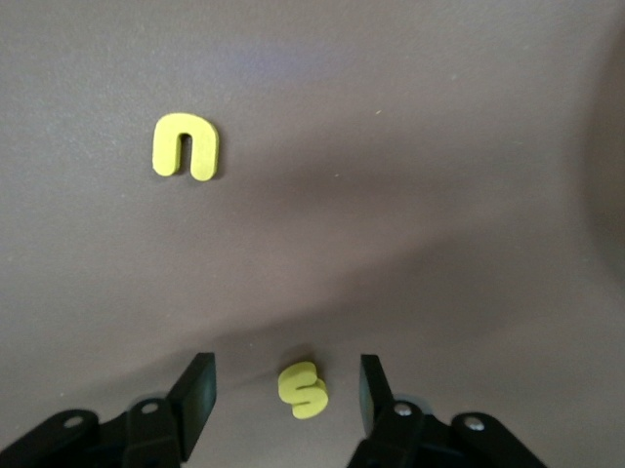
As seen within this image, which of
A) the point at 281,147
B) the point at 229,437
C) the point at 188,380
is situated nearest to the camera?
the point at 188,380

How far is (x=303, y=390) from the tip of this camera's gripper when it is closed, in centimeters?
1.7

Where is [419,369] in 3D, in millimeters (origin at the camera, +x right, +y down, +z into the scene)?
(51, 65, 184)

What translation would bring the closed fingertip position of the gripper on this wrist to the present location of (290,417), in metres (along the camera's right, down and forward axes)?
(-0.001, 0.030, 0.020)

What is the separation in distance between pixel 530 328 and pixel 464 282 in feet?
0.146

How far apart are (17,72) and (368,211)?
14.6 cm

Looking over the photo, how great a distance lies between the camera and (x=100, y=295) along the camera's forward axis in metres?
0.162

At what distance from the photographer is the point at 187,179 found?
0.154 metres

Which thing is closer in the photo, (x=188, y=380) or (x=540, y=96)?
(x=188, y=380)

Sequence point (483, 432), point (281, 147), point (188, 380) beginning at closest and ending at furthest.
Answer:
1. point (483, 432)
2. point (188, 380)
3. point (281, 147)

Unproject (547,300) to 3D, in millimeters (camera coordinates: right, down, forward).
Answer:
(113, 32, 182)

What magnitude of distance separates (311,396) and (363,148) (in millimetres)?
115

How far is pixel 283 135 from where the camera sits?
0.504 ft

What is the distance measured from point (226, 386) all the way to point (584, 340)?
0.179m

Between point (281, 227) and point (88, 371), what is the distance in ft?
0.361

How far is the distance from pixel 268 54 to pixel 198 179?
2.20 inches

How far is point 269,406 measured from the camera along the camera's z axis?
0.182 meters

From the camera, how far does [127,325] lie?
6.53 inches

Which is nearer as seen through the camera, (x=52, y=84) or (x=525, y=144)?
(x=52, y=84)

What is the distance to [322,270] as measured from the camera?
6.62 inches

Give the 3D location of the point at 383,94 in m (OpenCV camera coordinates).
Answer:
(0.028, -0.058, 0.153)

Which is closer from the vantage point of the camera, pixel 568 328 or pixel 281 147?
pixel 281 147

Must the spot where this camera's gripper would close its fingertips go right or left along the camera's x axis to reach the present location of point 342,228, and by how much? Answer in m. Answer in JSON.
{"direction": "right", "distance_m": 0.023}

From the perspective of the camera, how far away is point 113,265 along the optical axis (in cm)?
15.9

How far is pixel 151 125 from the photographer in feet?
0.487

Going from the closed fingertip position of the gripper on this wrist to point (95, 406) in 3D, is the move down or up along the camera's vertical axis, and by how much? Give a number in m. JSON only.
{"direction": "down", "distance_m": 0.020}

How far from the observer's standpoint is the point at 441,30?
150 mm
